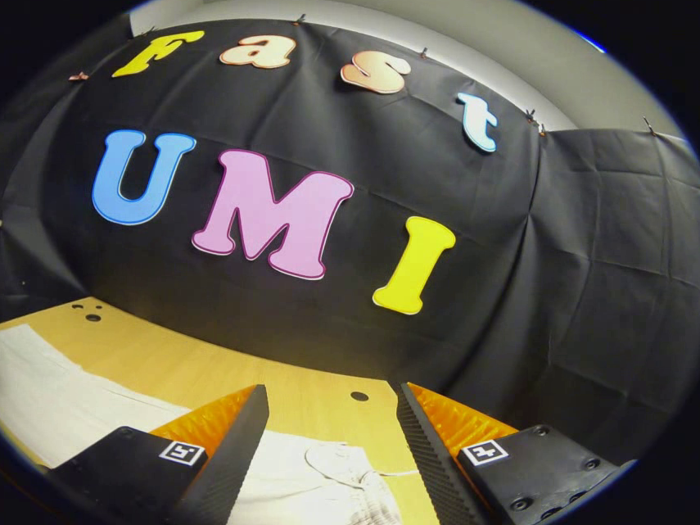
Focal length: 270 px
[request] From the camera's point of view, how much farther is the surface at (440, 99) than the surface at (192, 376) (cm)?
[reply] 21.7
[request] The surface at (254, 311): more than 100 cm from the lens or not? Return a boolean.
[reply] false
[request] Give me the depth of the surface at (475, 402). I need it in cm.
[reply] 70.6
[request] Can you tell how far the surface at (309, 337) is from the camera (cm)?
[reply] 66.9
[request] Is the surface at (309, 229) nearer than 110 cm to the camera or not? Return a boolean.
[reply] true
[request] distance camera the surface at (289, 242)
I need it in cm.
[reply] 59.0
